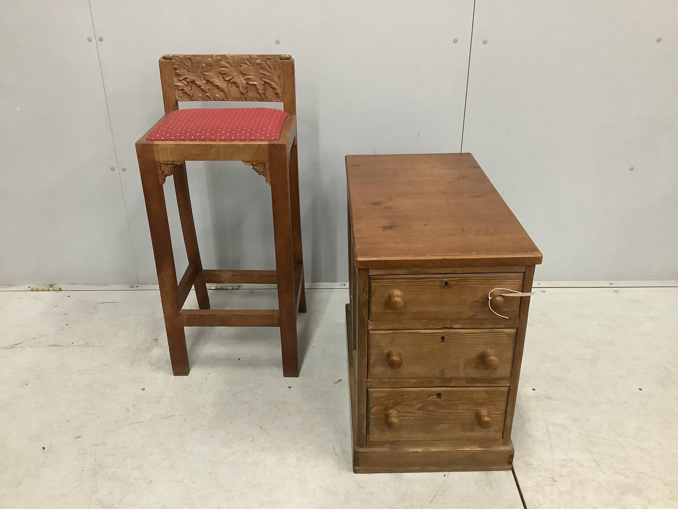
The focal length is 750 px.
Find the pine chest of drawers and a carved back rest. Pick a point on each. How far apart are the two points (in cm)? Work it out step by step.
Pine chest of drawers: pixel (432, 313), depth ~ 180.8 cm
Carved back rest: pixel (228, 79), depth ~ 228.1 cm
Difference in the image plane ~ 88.4 cm
Depth difference = 228.1 - 180.8 = 47.3 cm
Total distance = sqrt(difference in the image plane**2 + depth difference**2) = sqrt(88.4**2 + 47.3**2) = 100.3 cm
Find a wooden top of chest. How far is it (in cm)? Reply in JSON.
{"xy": [431, 214], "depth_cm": 190.6}
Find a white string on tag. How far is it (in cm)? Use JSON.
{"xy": [506, 294], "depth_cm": 176.8}
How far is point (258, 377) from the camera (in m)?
2.318
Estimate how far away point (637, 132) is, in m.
2.584
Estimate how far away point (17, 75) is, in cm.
246.9
